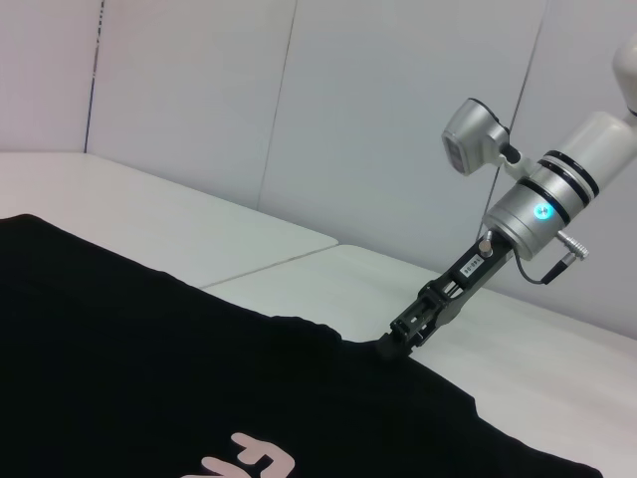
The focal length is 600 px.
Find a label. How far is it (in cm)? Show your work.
Position in the image: (476, 261)
Edge pixels: (463, 274), (481, 256)
Span in pixels = √((481 − 463)² + (274 − 256)²) = 25 px
Physical span ≈ 2.1 cm
Distance from the camera = focal length × physical span ÷ span in pixels = 600 × 2.1 ÷ 25 = 50.4 cm
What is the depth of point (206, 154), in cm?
102.1
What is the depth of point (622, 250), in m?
0.78
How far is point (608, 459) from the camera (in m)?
0.47
